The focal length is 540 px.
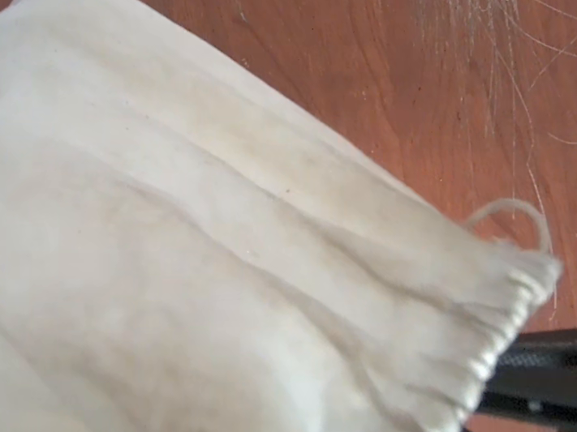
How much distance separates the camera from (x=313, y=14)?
1.207 feet

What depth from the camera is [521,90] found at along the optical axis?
1.492 feet

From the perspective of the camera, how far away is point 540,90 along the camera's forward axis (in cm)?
46.4

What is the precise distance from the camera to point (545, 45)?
46.9 centimetres

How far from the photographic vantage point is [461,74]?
0.43 metres

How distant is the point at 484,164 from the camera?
0.43 metres

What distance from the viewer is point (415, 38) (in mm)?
408

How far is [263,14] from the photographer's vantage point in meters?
0.35
